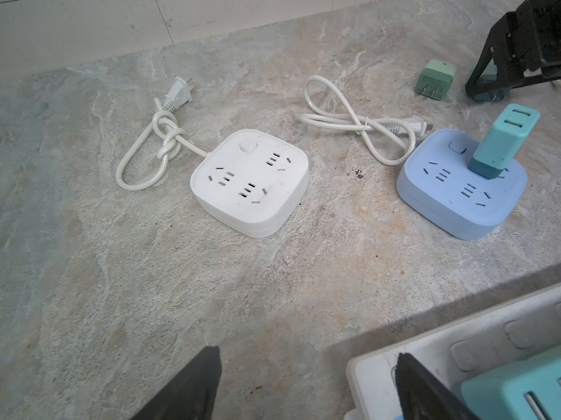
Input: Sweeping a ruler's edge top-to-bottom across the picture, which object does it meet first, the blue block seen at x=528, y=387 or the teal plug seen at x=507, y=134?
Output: The teal plug.
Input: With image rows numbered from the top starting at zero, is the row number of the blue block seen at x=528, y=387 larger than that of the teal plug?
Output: Yes.
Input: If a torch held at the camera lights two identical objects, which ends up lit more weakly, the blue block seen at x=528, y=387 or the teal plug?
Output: The teal plug.
